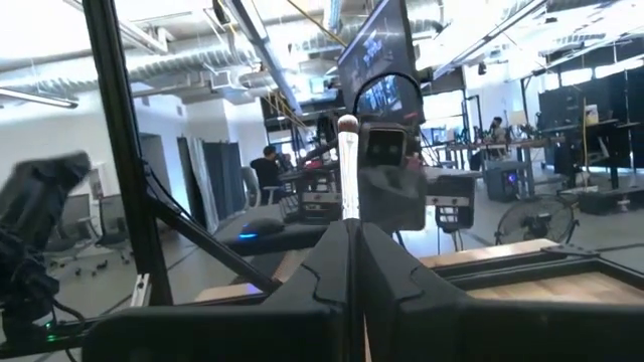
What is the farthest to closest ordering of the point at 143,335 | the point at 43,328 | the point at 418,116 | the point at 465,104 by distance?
the point at 465,104 > the point at 418,116 > the point at 43,328 > the point at 143,335

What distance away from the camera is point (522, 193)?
3999mm

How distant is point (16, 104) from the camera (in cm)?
420.3

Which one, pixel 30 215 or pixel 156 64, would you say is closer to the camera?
pixel 30 215

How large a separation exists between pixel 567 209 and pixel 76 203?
5171mm

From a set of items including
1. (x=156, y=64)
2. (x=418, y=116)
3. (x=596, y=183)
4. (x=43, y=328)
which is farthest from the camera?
(x=156, y=64)

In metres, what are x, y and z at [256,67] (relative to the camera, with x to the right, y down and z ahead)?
(-0.941, -1.717, 4.870)

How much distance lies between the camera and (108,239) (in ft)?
13.817

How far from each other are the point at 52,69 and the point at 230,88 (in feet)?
7.240

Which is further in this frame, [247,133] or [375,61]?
[247,133]

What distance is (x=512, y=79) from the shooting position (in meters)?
4.539

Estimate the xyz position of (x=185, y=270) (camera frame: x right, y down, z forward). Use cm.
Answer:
(-148.4, 97.8, 362.4)

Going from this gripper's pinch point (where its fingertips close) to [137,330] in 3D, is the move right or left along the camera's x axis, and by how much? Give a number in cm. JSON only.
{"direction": "left", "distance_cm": 3.0}

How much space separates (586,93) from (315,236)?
4412 mm

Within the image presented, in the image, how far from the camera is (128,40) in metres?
3.793

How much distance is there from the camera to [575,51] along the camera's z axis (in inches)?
171.41

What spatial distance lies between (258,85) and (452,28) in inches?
110.49

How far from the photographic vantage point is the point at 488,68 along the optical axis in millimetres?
4625

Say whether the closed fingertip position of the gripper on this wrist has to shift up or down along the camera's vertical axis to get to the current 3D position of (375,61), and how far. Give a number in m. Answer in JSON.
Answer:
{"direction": "up", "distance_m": 0.393}

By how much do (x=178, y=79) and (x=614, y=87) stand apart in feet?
18.388

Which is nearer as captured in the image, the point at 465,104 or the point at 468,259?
the point at 468,259

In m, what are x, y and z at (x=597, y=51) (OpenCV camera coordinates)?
(3.663, -1.730, 4.278)

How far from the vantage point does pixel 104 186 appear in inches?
173.53

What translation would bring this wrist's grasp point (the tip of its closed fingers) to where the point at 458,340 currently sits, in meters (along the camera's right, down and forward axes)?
(0.008, 0.002, -0.067)

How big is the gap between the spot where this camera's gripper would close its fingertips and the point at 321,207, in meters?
0.227

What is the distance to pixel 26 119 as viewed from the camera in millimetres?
4234

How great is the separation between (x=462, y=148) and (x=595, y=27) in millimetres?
2277
